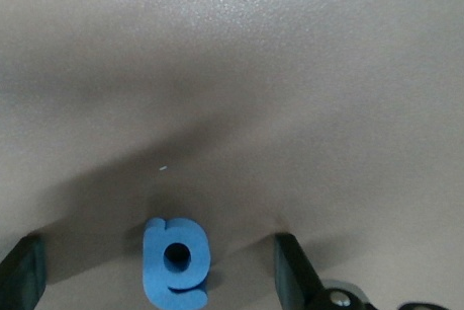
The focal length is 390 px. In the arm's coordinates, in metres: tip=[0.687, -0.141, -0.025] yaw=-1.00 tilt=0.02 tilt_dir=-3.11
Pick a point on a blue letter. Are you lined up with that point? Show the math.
Blue letter: at (176, 243)
Spot straight below the gripper: (160, 241)
Gap right in the image ≈ 0.007 m
Gap up in the image ≈ 0.010 m
Image right, in the arm's axes = (cos(yaw), sin(yaw)) = (cos(-1.00), sin(-1.00)) = (0.540, -0.841)
Image up, in the arm's axes = (-sin(yaw), cos(yaw)) = (0.841, 0.540)
Move = gap right × image right + gap up × image up = 0.007 × (0.540, -0.841) + 0.010 × (0.841, 0.540) = (0.012, 0.000) m
Goal = tip + move = (0.687, -0.141) + (0.012, 0.000) = (0.699, -0.141) m
Length of the move = √(0.012² + 0.000²) = 0.012 m
Lined up (within 0.02 m)? 0.012 < 0.02, so yes
